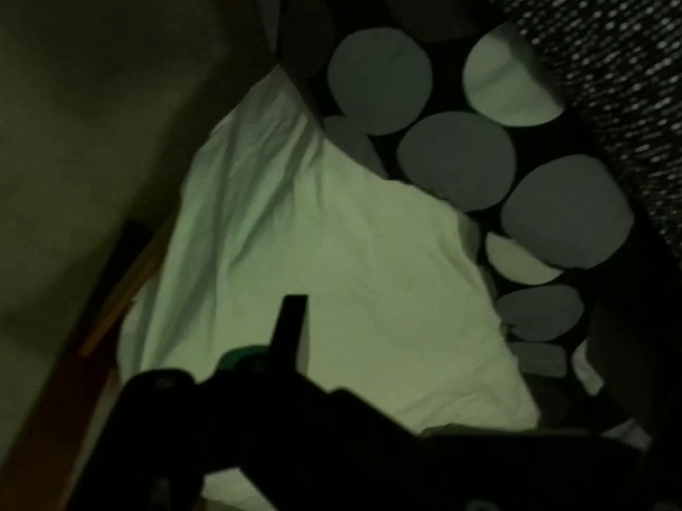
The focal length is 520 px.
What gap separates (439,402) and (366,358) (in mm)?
123

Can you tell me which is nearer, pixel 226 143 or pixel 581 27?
pixel 581 27

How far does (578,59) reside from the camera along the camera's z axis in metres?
0.398

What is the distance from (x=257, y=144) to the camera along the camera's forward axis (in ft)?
2.269

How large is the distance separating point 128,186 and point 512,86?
3.343 feet

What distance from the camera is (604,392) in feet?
2.225

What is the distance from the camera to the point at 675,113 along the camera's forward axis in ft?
1.252

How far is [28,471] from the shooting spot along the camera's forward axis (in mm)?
648

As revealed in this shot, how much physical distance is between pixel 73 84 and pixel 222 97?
0.309 metres

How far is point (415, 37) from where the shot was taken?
1.517ft

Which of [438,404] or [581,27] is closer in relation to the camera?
[581,27]

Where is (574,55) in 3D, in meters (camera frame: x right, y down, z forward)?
(0.179, -0.153, 0.397)

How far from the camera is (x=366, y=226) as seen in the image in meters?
0.586

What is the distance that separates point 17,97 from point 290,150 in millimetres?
813

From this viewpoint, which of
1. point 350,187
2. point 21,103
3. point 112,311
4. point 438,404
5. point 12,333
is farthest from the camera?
point 12,333

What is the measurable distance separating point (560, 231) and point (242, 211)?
1.184ft

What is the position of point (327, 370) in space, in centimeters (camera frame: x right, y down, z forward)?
(-1.6, 14.4, 65.1)

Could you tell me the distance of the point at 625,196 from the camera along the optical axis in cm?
48.7

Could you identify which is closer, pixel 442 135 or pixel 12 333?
pixel 442 135

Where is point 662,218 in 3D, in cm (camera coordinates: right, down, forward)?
(28.2, -3.3, 45.4)

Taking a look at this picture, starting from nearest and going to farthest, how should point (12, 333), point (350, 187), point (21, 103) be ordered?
point (350, 187)
point (21, 103)
point (12, 333)

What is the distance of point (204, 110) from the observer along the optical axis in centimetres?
119.6

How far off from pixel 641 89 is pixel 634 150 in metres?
0.057
